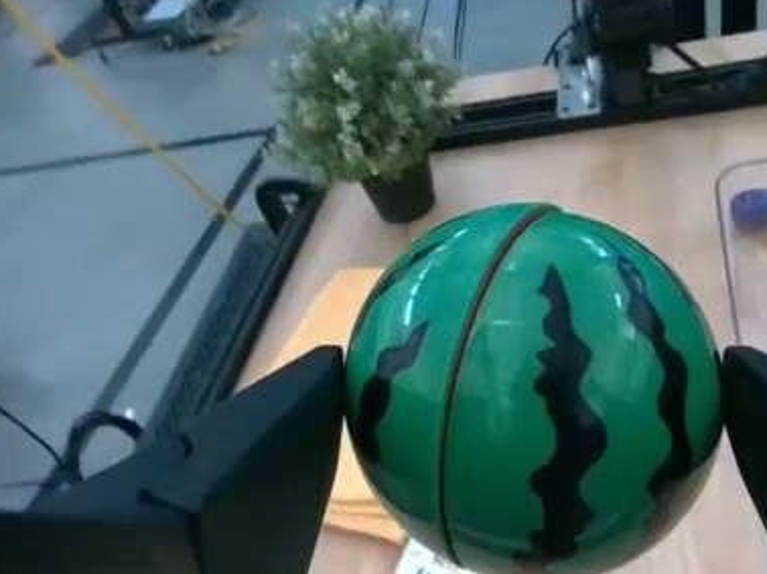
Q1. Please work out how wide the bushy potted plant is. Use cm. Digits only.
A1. 15.0

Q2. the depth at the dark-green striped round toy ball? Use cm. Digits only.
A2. 8.7

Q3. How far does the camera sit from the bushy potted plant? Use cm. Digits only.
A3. 56.3

